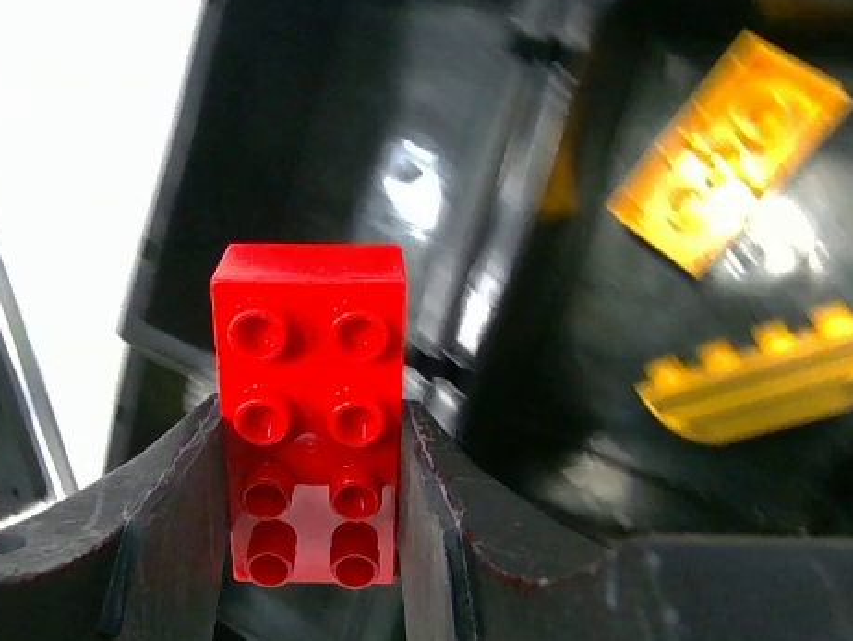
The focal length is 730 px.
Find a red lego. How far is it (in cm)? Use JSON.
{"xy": [309, 326], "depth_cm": 12.4}
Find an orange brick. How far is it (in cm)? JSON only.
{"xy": [730, 150], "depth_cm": 22.0}
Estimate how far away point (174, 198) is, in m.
0.25
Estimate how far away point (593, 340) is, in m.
0.26
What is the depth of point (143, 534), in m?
0.08
